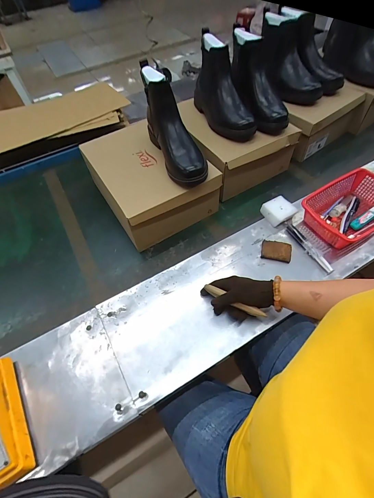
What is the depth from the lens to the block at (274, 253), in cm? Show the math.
Opposite edges: (261, 248), (291, 254)
Physical size across the view ≈ 7.3 cm
Size in the image = √((291 - 261)² + (254 - 248)²) = 31 px
Focal length ≈ 260 px
Distance from the camera = focal length · physical size / size in the image = 260 · 7.3 / 31 = 61.2 cm
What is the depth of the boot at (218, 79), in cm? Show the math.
Opposite edges: (203, 28), (244, 142)
Physical size across the view ≈ 31.8 cm
Size in the image = √((244 - 203)² + (142 - 28)²) = 121 px
Distance from the camera = focal length · physical size / size in the image = 260 · 31.8 / 121 = 68.3 cm
